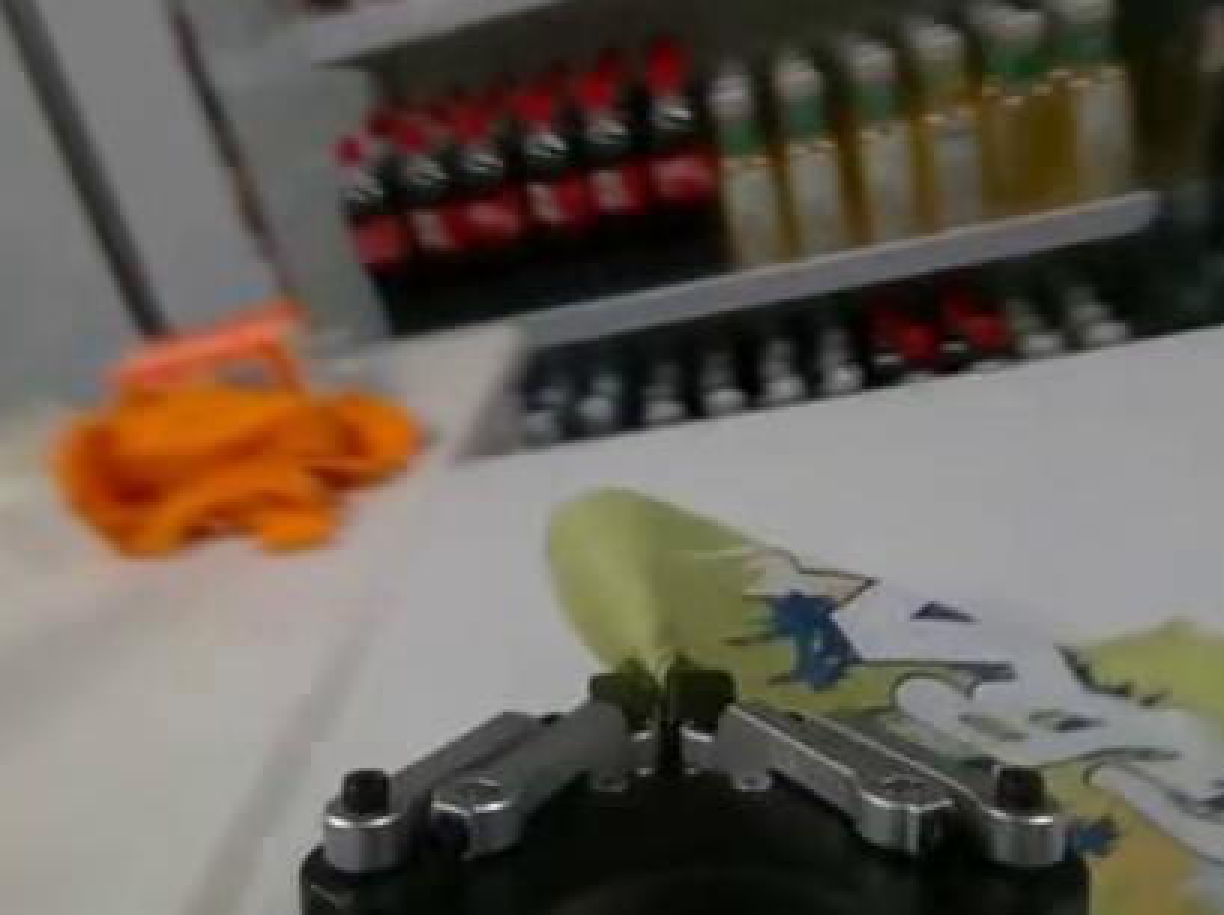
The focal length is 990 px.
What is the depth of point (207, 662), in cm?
51.9
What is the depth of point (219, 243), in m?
1.757
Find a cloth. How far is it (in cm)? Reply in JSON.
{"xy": [196, 461], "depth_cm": 68.8}
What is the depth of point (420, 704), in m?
0.444
